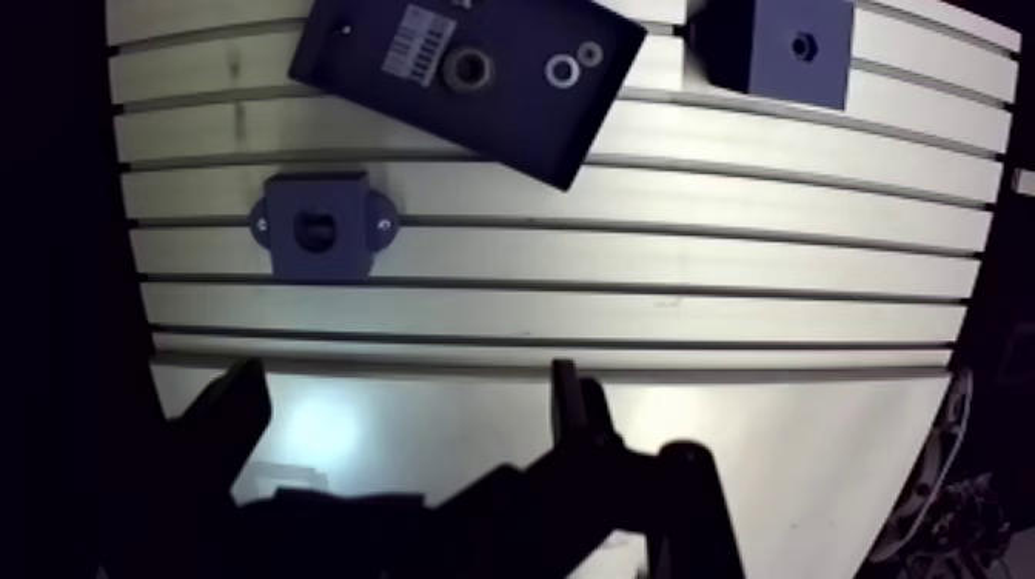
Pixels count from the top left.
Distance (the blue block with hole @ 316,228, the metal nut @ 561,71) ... 21.4 cm
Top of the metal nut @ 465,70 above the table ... 2.0 cm
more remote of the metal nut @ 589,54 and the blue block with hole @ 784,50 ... the metal nut
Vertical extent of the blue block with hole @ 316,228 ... 2.6 cm
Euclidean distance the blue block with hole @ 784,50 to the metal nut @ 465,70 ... 21.0 cm
